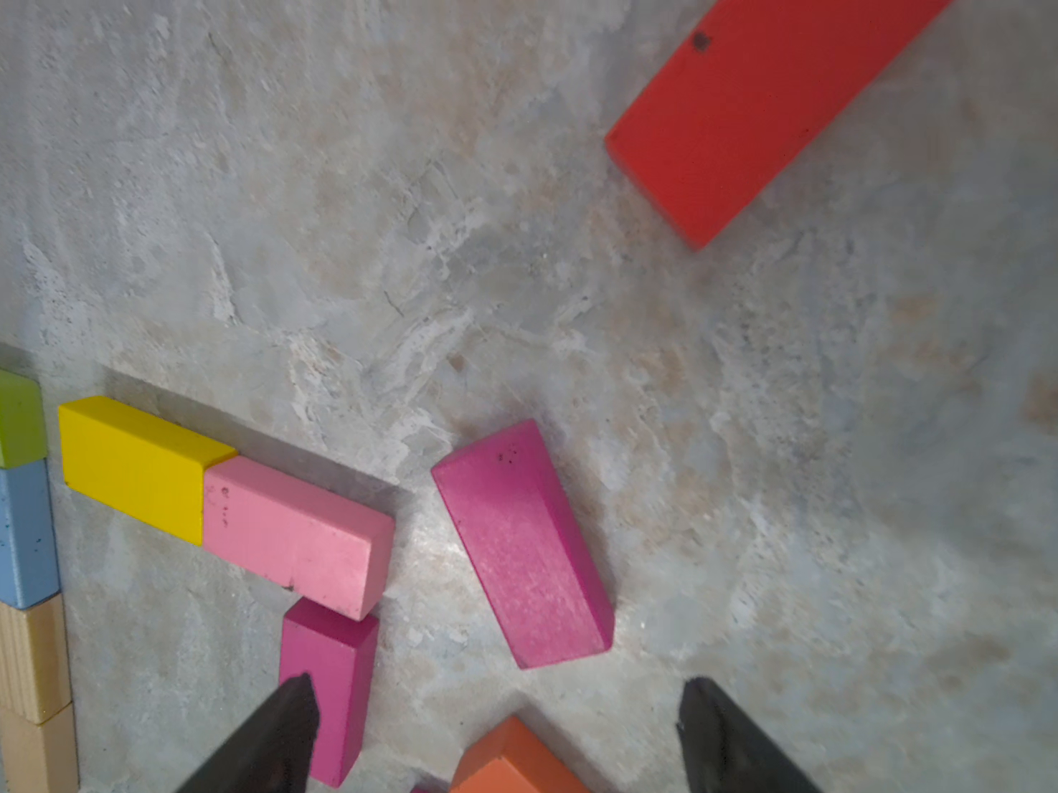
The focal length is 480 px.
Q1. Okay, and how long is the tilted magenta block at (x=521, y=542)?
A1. 6.2 cm

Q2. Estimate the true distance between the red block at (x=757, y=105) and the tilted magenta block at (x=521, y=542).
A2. 10.4 cm

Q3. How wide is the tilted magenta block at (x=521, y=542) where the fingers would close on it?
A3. 3.1 cm

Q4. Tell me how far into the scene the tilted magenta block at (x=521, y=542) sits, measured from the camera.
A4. 12.8 cm

